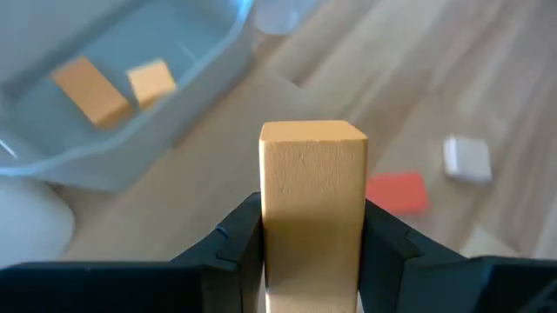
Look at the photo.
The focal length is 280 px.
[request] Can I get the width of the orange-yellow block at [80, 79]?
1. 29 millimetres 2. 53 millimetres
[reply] 1
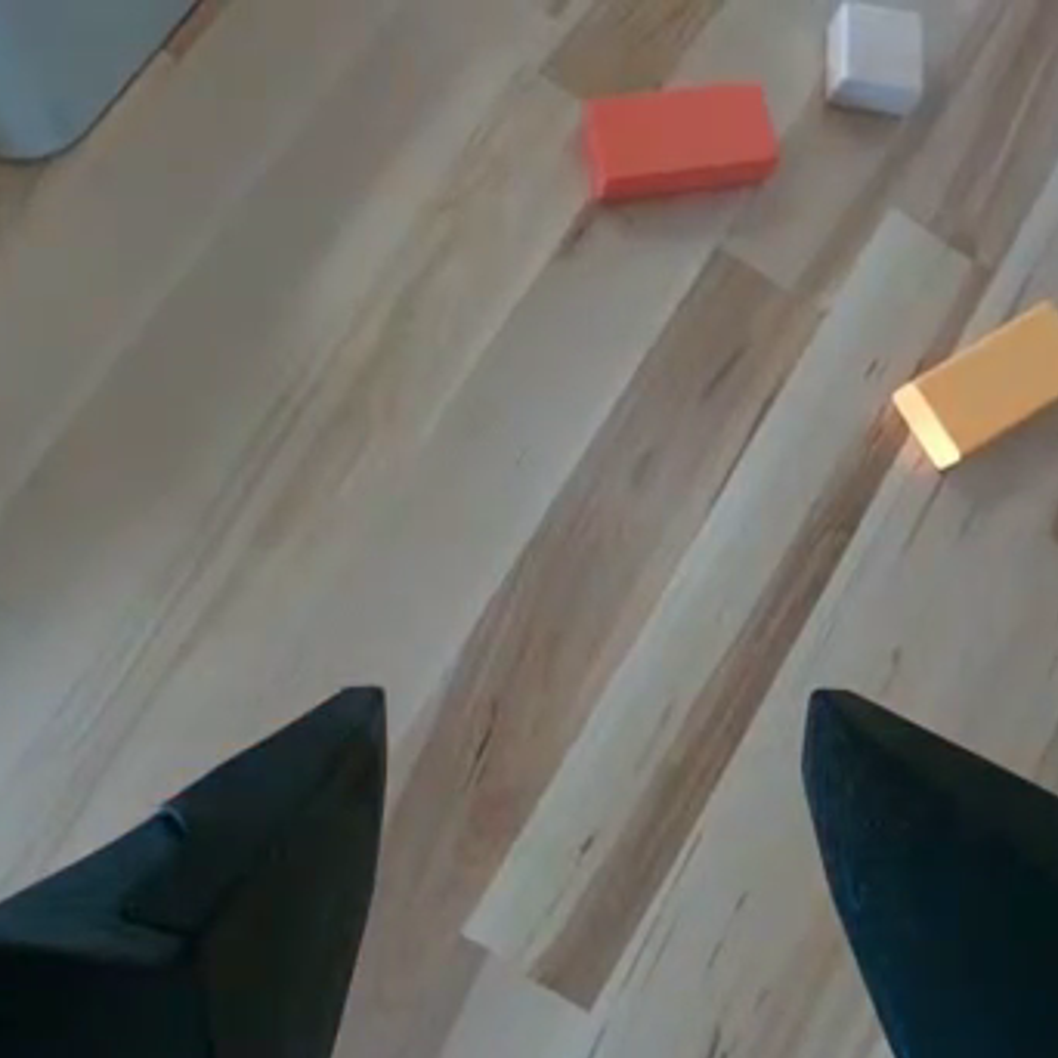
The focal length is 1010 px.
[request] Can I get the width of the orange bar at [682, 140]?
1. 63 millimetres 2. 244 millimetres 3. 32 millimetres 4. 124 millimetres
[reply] 3
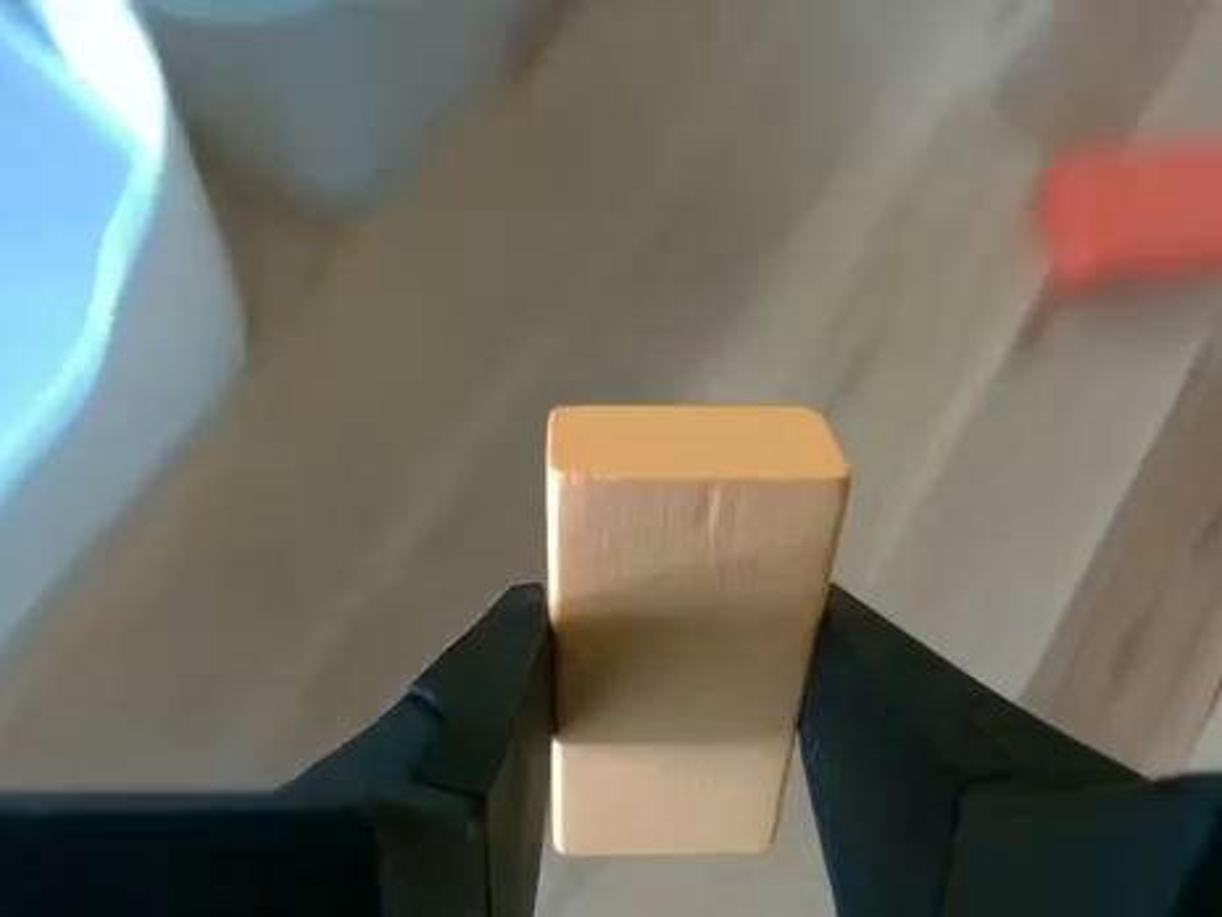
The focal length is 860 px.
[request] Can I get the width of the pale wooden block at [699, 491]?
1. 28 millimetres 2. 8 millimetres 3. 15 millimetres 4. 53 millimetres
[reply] 1
